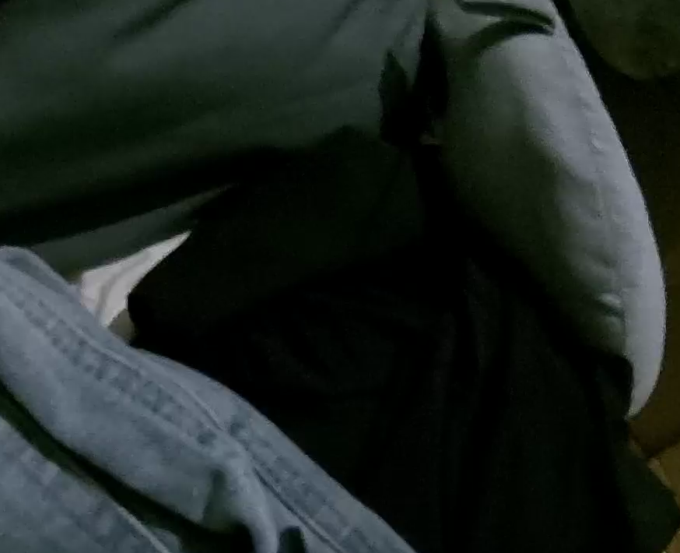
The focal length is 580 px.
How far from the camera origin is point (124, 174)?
230 millimetres

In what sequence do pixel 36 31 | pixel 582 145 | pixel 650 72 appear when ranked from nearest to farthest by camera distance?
1. pixel 36 31
2. pixel 582 145
3. pixel 650 72

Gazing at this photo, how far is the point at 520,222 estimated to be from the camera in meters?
0.255

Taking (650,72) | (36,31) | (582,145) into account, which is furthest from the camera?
(650,72)

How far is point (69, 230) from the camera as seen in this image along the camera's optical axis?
0.238 m

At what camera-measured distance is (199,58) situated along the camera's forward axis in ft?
0.691

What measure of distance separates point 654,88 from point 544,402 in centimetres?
32.4

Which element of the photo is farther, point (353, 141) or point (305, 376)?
point (353, 141)

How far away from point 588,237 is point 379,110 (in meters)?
0.114

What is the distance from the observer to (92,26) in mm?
185

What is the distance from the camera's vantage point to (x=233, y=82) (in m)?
0.224

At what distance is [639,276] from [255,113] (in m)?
0.187

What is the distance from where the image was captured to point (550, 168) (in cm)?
23.9

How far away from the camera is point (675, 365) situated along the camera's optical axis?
433 mm

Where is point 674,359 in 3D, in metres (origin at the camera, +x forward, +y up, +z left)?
(0.432, -0.054, -0.293)

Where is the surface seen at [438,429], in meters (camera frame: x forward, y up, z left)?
(0.209, -0.056, -0.038)

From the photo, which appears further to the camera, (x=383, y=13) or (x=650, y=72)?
(x=650, y=72)

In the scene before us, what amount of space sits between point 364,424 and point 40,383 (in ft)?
0.398

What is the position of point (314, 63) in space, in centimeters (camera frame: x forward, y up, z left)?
(23.9, 9.4, 0.8)

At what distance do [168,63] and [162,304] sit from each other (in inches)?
3.72

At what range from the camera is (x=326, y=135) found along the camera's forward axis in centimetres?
26.1

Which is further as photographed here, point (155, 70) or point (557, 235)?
point (557, 235)

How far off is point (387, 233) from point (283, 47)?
3.55 inches
